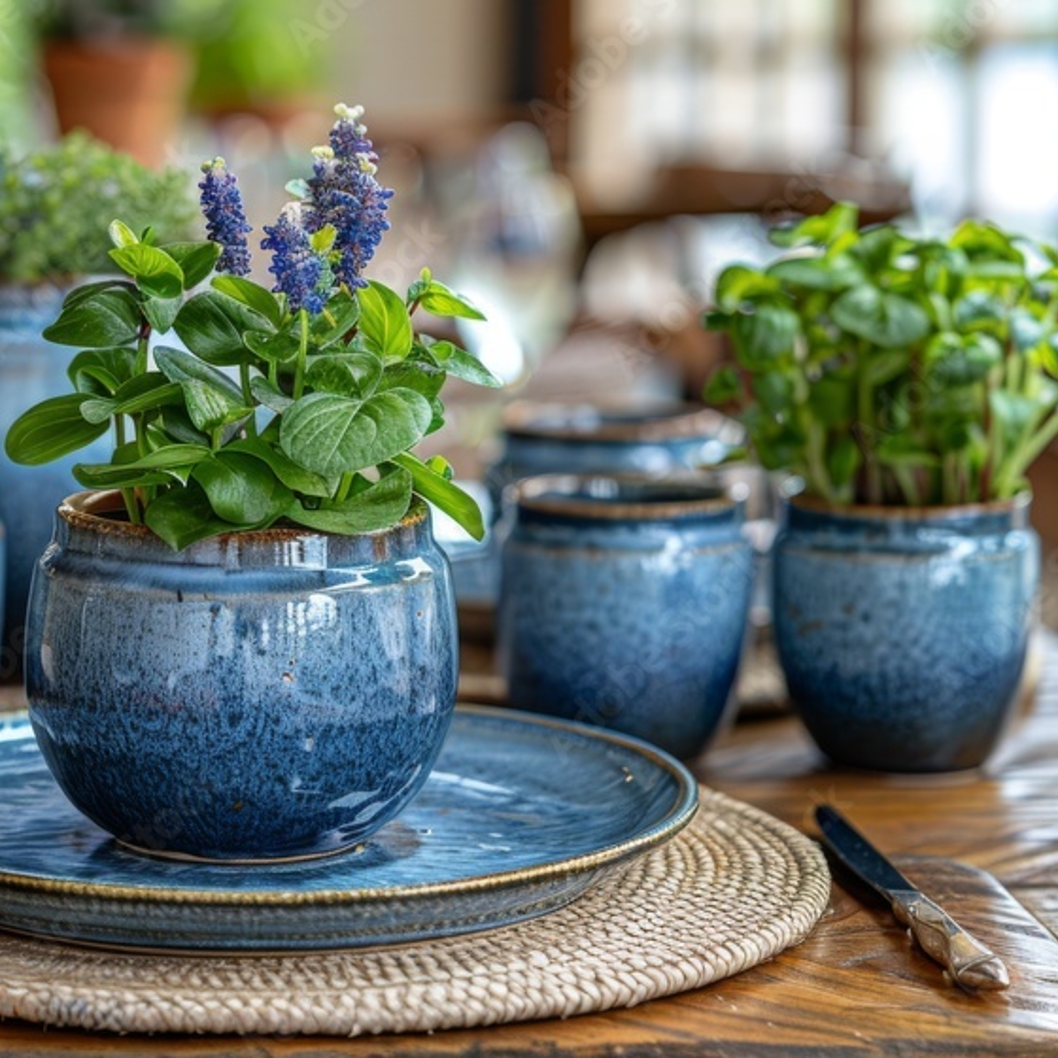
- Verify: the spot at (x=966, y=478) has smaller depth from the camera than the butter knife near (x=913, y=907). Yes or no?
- no
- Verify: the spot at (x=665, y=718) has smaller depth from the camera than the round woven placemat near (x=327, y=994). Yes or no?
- no
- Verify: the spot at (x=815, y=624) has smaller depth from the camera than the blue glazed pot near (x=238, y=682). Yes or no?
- no
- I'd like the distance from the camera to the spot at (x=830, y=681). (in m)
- ~1.259 meters
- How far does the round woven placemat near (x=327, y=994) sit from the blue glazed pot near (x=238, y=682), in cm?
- ~10.8 centimeters
